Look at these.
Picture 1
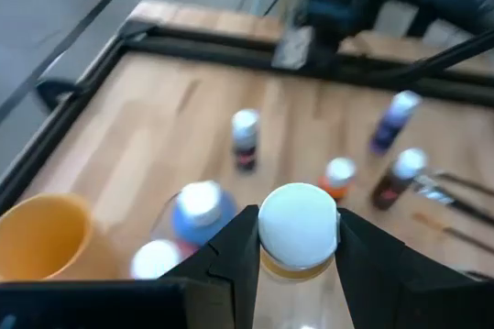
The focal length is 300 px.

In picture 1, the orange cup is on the left.
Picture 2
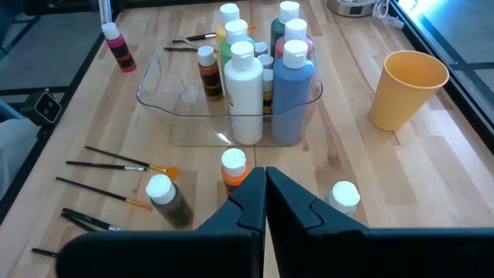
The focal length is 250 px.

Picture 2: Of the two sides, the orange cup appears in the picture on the right.
